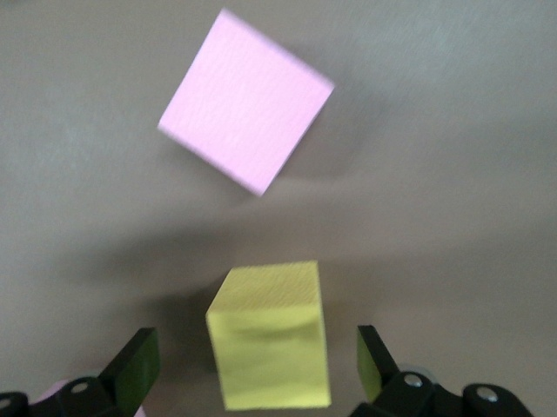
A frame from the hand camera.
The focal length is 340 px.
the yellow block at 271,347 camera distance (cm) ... 17
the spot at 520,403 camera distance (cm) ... 9
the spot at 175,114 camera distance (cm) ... 15
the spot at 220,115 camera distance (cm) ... 15
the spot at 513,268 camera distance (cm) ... 22
